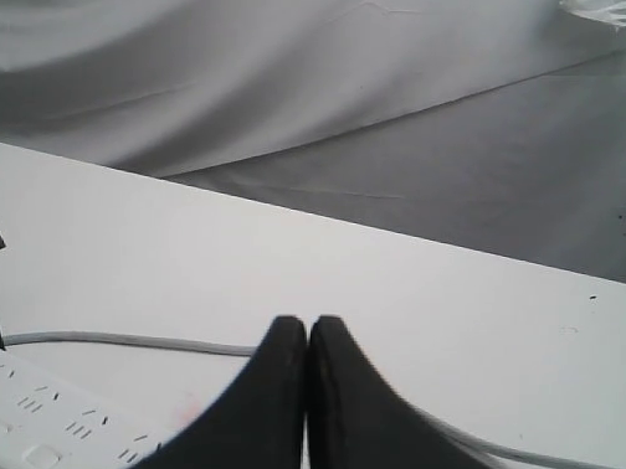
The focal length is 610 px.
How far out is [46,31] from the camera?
134.5cm

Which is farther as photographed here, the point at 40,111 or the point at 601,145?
the point at 40,111

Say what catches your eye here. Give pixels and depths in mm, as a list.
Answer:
- strip (15, 426): 362 mm

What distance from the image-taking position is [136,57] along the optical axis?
4.264 ft

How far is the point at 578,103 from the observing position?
1.092 m

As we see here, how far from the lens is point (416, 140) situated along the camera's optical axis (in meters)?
1.203

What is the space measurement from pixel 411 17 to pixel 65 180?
0.670 meters

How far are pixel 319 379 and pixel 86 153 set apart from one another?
145.3cm

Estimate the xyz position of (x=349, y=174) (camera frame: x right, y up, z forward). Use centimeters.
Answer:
(7.6, 12.6, 127.3)

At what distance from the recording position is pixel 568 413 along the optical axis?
18.02 inches

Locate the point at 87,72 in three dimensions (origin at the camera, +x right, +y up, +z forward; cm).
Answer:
(-50.0, 36.0, 134.6)

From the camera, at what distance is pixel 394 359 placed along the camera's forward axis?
0.501 metres

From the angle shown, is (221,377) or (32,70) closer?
(221,377)

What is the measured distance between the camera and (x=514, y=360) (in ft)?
1.684

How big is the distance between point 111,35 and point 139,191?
0.647 m

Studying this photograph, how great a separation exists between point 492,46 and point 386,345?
759 millimetres

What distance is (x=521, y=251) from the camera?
1.228m
